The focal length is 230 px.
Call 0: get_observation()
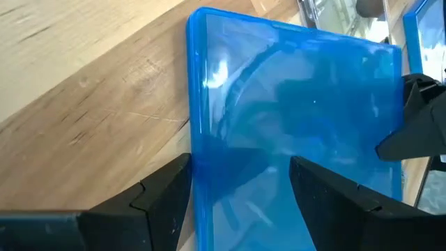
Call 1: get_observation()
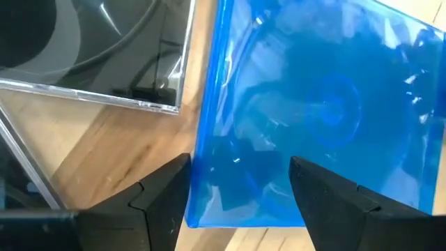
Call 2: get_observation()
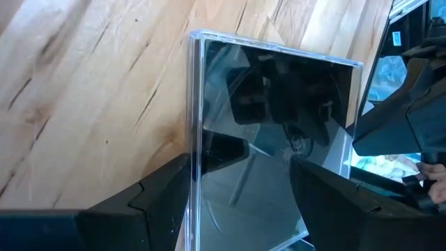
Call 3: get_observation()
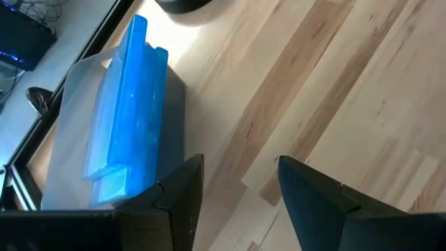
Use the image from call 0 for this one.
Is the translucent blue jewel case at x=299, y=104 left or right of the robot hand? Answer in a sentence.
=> It's right for the translucent blue jewel case at x=299, y=104.
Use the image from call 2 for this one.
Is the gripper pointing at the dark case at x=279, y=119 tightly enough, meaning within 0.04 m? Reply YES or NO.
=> YES
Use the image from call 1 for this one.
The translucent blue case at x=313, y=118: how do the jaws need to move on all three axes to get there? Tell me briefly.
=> About 0.037 m right, 0.019 m up and 0.016 m forward.
